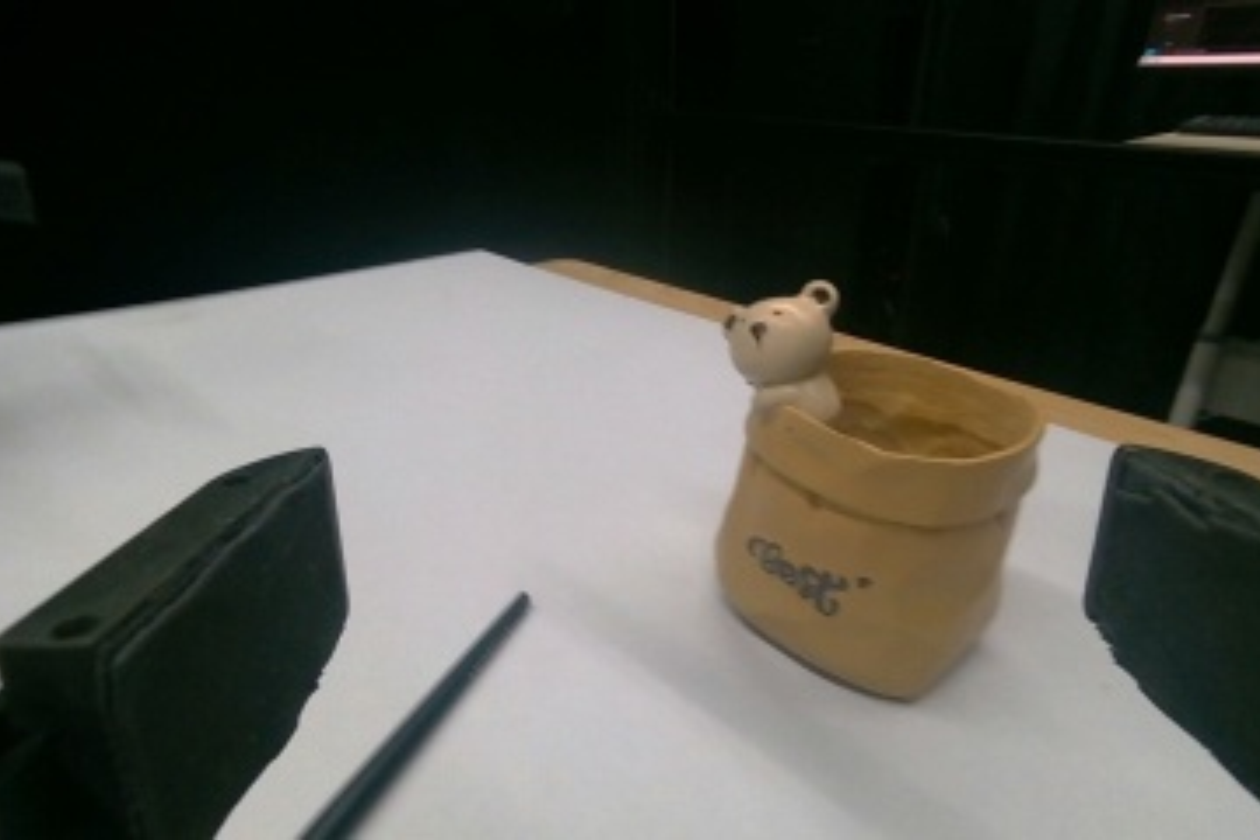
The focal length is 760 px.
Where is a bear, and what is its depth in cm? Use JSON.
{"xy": [782, 334], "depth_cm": 19.6}
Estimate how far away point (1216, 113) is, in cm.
132.1
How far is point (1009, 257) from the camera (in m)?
1.83
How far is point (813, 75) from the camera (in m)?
1.70
